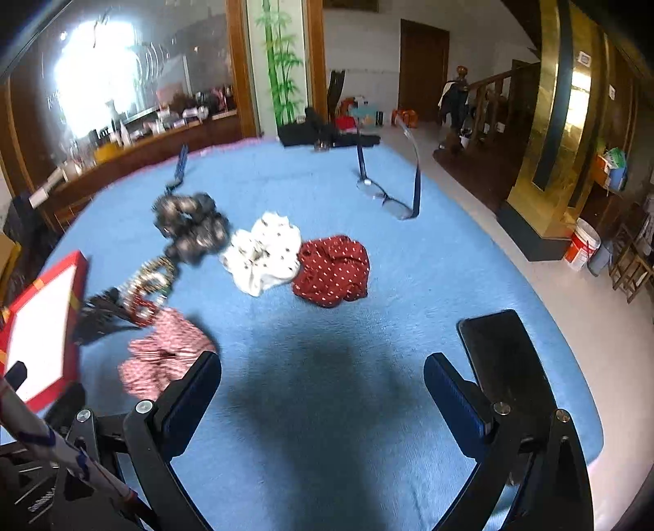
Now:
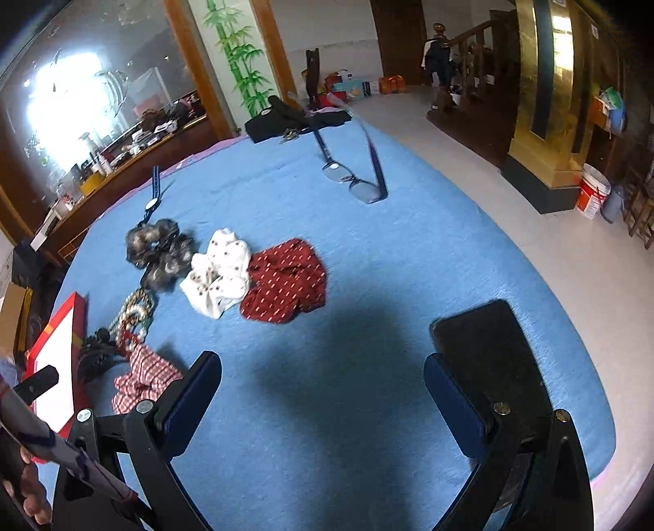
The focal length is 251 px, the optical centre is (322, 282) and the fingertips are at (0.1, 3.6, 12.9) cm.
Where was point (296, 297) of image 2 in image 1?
[350, 282]
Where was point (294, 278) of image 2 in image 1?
[347, 266]
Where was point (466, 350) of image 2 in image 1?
[484, 348]
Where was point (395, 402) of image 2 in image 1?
[420, 393]
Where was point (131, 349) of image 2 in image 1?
[144, 316]
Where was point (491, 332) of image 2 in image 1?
[504, 335]
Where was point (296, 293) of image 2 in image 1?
[351, 279]
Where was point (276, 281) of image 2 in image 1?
[329, 266]
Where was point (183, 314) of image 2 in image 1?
[212, 289]
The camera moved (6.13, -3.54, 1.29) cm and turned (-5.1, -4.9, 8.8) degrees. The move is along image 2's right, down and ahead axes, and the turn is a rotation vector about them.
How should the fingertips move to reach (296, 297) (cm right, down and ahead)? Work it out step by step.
Same point in image 1: (350, 282)
Lens distortion: small
Corrected for the turn = (350, 282) rotated by (5.1, 4.9, -8.8) degrees = (370, 253)
Disparity in x = 370 - 296 = 74 px
Pixels from centre = 370 - 322 = 48 px
Depth = (focal length × move right - pixels from centre × move ahead) / disparity = (251 × 6.13 - 48 × 1.29) / 74 = (1538.63 - 61.92) / 74 = 1476.71 / 74 = 20.0 cm
Right of the camera = (x - centre x) × depth / focal length = (296 - 322) × 20.0 / 251 = -2.1 cm
Down from the camera = (y - centre y) × depth / focal length = (297 - 282) × 20.0 / 251 = 1.2 cm
Offset = (right, down, depth) - fingertips = (-2.1, 1.2, 20.0) - (0.1, 3.6, 12.9) = (-2.2, -2.4, 7.1) cm
Would closing now pinch that exact spot? no
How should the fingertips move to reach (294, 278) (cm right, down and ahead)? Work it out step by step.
Same point in image 1: (347, 266)
Lens distortion: small
Corrected for the turn = (347, 266) rotated by (5.1, 4.9, -8.8) degrees = (365, 238)
Disparity in x = 365 - 294 = 71 px
Pixels from centre = 365 - 322 = 43 px
Depth = (focal length × move right - pixels from centre × move ahead) / disparity = (251 × 6.13 - 43 × 1.29) / 71 = (1538.63 - 55.47) / 71 = 1483.16 / 71 = 20.9 cm
Right of the camera = (x - centre x) × depth / focal length = (294 - 322) × 20.9 / 251 = -2.3 cm
Down from the camera = (y - centre y) × depth / focal length = (278 - 282) × 20.9 / 251 = -0.3 cm
Offset = (right, down, depth) - fingertips = (-2.3, -0.3, 20.9) - (0.1, 3.6, 12.9) = (-2.4, -3.9, 8.0) cm
Would closing now pinch that exact spot? no
